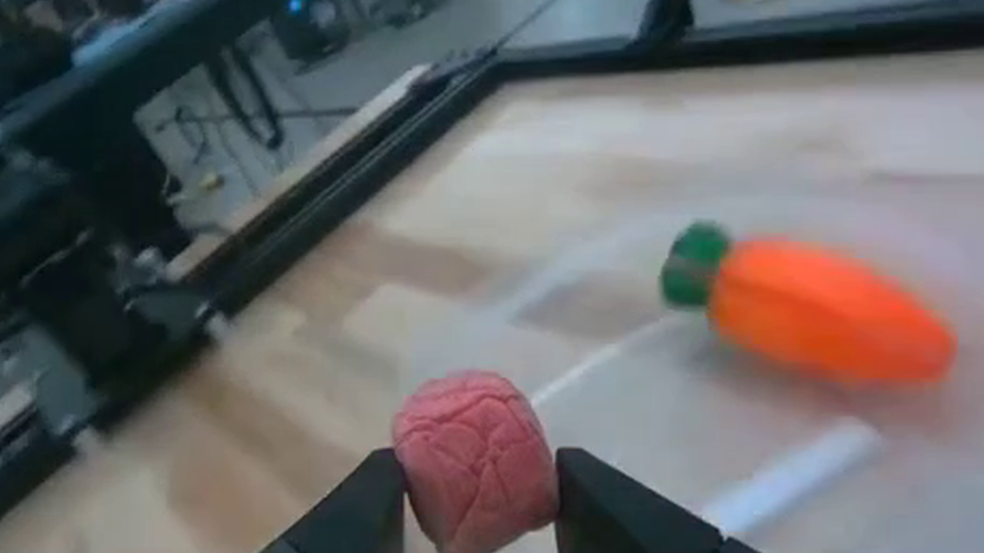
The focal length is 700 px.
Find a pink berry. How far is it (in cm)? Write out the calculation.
Pixel: (472, 462)
Endpoints: (445, 379), (506, 545)
Size in pixels = sqrt((506 - 445)**2 + (545 - 379)**2) = 177 px
True size ~ 2.6 cm
Depth = focal length * true size / size in pixels = 700 * 2.6 / 177 = 10.3 cm
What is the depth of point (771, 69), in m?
0.396
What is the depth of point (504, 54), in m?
0.566
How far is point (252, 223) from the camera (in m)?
0.543
